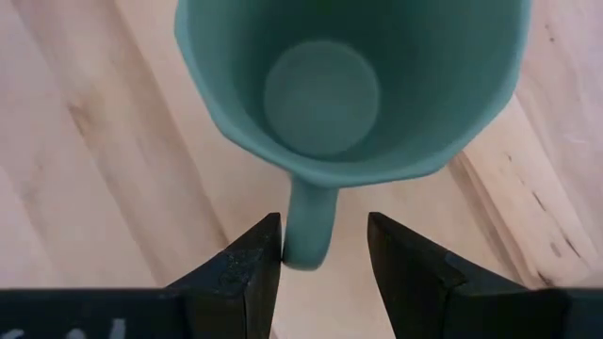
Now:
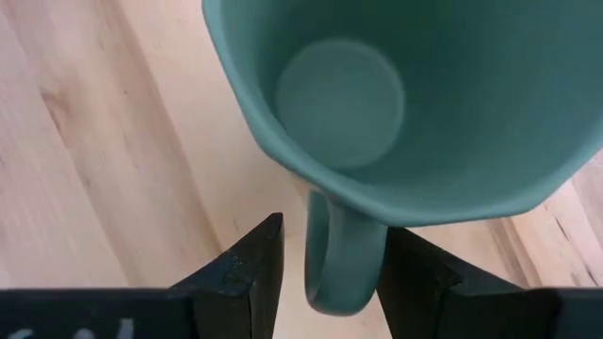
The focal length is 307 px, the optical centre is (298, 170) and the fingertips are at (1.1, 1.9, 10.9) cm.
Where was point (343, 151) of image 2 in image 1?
[326, 140]
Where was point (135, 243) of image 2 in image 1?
[154, 233]
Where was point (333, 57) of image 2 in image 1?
[314, 58]
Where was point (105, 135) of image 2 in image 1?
[122, 139]
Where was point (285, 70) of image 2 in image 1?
[271, 71]
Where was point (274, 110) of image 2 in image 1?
[260, 109]
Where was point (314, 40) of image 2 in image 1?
[295, 41]
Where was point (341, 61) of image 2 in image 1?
[321, 61]
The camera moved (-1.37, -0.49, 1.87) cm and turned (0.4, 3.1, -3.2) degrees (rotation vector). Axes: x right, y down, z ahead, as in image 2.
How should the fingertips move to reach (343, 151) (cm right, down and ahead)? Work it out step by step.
Match in image 1: (326, 140)
Lens distortion: small
With the camera's turn undone = (326, 140) rotated by (-0.4, -3.1, 3.2) degrees = (311, 143)
Disparity in x = 311 - 343 = -32 px
Pixels from centre = 311 - 298 = 13 px
Depth = (focal length * move right - pixels from centre * move ahead) / disparity = (307 * (-1.37) - 13 * 1.87) / (-32) = (-420.59 - 24.31) / (-32) = -444.9 / (-32) = 13.9 cm
Right of the camera = (x - centre x) * depth / focal length = (343 - 298) * 13.9 / 307 = 2.0 cm
Down from the camera = (y - centre y) * depth / focal length = (151 - 170) * 13.9 / 307 = -0.9 cm
From the fingertips = (right, down, depth) - fingertips = (2.0, -0.9, 13.9) - (1.1, 1.9, 10.9) = (0.9, -2.8, 3.0) cm
Between the fingers? no
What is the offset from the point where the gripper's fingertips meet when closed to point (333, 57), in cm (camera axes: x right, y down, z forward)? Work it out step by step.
Match in image 1: (314, 58)
Lens distortion: small
With the camera's turn undone = (314, 58) rotated by (-0.4, -3.1, 3.2) degrees = (304, 61)
Disparity in x = 304 - 333 = -29 px
Pixels from centre = 304 - 298 = 6 px
Depth = (focal length * move right - pixels from centre * move ahead) / disparity = (307 * (-1.37) - 6 * 1.87) / (-29) = (-420.59 - 11.22) / (-29) = -431.81 / (-29) = 14.9 cm
Right of the camera = (x - centre x) * depth / focal length = (333 - 298) * 14.9 / 307 = 1.7 cm
Down from the camera = (y - centre y) * depth / focal length = (57 - 170) * 14.9 / 307 = -5.5 cm
From the fingertips = (right, down, depth) - fingertips = (1.7, -5.5, 14.9) - (1.1, 1.9, 10.9) = (0.6, -7.4, 4.0) cm
Between the fingers? no
